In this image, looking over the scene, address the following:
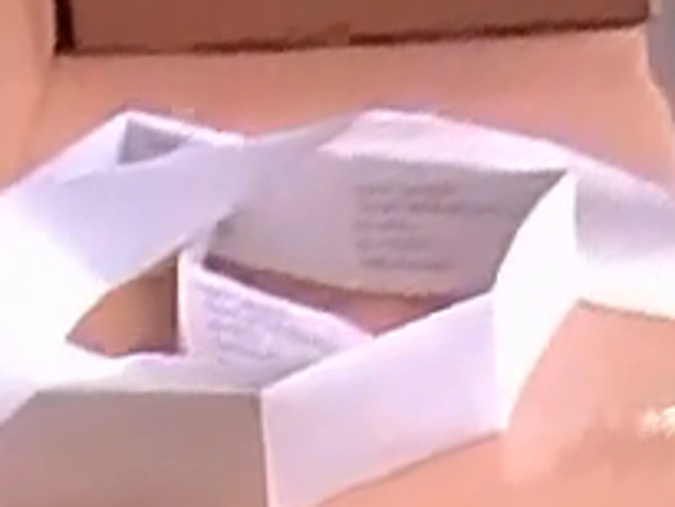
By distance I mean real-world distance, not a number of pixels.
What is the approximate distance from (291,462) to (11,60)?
41.7cm

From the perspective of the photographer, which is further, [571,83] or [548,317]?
[571,83]

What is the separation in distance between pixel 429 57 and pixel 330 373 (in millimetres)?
582

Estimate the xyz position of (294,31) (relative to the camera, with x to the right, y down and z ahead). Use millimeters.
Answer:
(-28, -145, 1358)

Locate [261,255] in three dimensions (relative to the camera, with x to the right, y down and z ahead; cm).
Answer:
(-3.7, 0.1, 100.3)

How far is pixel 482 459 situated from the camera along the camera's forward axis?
926mm

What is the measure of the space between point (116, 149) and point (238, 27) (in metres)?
0.356

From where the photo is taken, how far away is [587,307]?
960 mm

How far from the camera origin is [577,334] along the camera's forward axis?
0.949 metres

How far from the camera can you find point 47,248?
0.939 metres

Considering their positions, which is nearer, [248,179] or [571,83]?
[248,179]

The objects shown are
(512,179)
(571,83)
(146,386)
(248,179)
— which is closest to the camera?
(146,386)

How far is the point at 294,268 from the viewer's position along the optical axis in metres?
1.021

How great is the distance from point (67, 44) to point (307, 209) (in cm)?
30.0

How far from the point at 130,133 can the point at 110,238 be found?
7.2 centimetres

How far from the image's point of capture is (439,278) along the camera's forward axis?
1.065 m

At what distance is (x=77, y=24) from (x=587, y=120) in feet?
1.093

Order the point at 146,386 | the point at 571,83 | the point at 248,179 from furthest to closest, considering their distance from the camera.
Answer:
the point at 571,83 → the point at 248,179 → the point at 146,386

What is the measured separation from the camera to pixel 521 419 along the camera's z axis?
36.76 inches

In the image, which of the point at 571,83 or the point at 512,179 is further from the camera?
the point at 571,83

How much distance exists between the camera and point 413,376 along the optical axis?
892 millimetres

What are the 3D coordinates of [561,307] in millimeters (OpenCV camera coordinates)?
(102, 25, 949)

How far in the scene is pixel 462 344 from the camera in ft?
2.965
